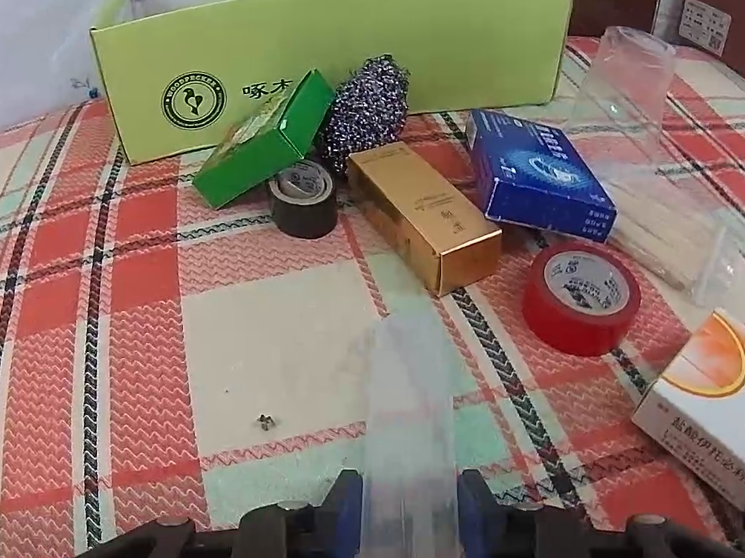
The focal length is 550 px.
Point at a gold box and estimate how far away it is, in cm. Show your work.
Position in the image: (426, 211)
Opposite edges: (388, 243), (455, 187)
Size in the image = √((455 - 388)² + (243 - 187)²) = 87 px
Real size ≈ 3.8 cm
Depth = focal length × real size / size in the image = 550 × 3.8 / 87 = 24.0 cm
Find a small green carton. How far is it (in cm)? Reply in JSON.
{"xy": [263, 141], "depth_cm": 22.0}
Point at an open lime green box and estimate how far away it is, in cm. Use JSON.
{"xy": [330, 41], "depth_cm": 26.0}
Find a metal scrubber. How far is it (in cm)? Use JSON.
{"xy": [367, 107], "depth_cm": 25.7}
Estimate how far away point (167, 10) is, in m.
0.328
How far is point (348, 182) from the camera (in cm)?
26.7
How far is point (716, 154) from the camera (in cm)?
33.1
